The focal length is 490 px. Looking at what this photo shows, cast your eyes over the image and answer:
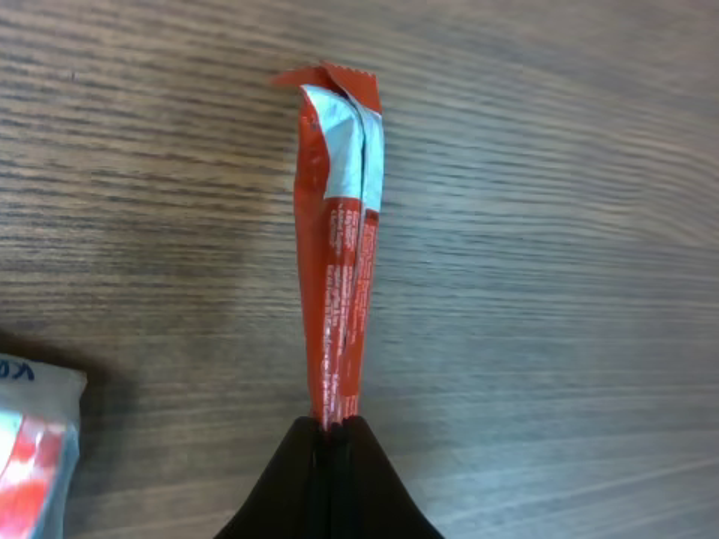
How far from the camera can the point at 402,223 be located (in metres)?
0.15

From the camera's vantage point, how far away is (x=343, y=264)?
0.09 m

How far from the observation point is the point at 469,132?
15.0 centimetres

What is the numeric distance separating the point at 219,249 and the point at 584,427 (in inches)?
7.21

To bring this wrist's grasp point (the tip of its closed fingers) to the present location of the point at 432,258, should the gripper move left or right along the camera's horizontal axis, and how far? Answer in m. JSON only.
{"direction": "right", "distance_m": 0.029}

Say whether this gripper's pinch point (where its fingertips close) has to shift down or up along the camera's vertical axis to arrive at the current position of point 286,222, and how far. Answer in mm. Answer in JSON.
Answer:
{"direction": "up", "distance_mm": 47}

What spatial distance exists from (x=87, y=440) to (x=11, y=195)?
6.7 cm

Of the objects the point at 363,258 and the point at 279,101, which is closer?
the point at 363,258

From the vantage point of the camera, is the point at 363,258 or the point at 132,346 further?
the point at 132,346

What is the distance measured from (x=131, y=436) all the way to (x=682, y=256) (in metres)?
0.22

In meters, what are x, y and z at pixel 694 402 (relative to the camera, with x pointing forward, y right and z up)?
(0.255, 0.170, -0.068)

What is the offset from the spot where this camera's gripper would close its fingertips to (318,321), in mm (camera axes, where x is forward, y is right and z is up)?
(-1, -2, 24)

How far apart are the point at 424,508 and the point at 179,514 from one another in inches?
3.76

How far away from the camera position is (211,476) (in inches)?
5.78

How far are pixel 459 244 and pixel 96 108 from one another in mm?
110

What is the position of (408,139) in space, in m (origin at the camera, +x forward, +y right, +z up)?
(0.141, 0.014, 0.037)

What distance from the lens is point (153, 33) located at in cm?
10.6

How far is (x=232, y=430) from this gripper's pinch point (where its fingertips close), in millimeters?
61

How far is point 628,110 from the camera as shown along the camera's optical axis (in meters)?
0.17

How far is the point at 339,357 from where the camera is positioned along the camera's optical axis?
0.09m

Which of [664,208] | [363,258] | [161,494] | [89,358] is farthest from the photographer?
[664,208]

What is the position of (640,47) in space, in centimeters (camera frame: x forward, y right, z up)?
(16.9, 9.5, 7.5)

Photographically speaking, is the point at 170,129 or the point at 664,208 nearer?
the point at 170,129

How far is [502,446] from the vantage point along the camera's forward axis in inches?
7.92

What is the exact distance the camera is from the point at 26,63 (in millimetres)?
98

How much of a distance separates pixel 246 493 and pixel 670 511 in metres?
0.26

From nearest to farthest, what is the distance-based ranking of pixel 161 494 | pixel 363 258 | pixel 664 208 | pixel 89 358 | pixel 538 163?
pixel 363 258 < pixel 89 358 < pixel 161 494 < pixel 538 163 < pixel 664 208
